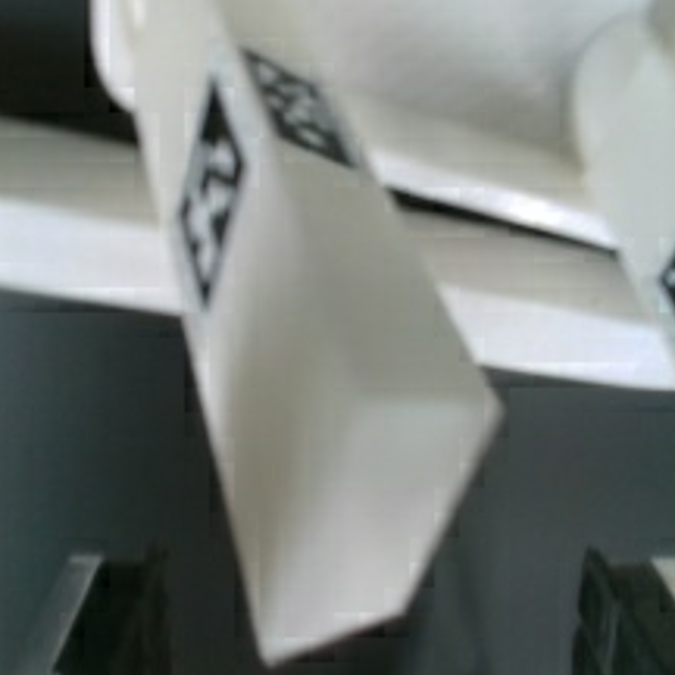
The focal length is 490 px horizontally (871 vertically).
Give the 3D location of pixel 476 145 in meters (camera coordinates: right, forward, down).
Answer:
(0.056, 0.197, -0.043)

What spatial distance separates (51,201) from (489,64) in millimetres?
161

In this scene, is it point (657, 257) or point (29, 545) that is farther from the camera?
point (29, 545)

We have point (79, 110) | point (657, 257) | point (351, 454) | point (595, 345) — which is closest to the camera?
point (351, 454)

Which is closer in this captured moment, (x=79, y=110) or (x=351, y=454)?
(x=351, y=454)

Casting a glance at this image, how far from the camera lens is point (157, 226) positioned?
0.571 feet

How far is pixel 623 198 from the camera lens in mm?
175

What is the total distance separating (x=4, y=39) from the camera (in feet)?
0.56

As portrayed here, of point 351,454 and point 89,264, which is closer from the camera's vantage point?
point 351,454

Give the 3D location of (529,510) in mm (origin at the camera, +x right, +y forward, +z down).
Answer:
(116, 298, 59)

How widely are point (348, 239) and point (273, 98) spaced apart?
0.03 metres

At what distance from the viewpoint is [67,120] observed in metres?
0.18

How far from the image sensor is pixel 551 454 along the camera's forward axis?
282 millimetres

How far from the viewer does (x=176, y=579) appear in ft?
0.93

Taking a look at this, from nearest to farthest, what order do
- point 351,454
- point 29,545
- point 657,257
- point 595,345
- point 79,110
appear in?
point 351,454
point 657,257
point 79,110
point 595,345
point 29,545

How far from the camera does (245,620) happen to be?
0.31 meters

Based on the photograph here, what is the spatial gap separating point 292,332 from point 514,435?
0.22 m

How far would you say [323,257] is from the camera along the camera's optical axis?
0.265ft

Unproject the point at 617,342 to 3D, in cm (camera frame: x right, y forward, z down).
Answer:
(12.4, 22.0, 0.1)

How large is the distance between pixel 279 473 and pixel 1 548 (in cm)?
24.6

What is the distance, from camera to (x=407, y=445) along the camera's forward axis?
76mm

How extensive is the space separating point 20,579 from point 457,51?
0.27 metres

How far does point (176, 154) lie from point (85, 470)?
0.554ft
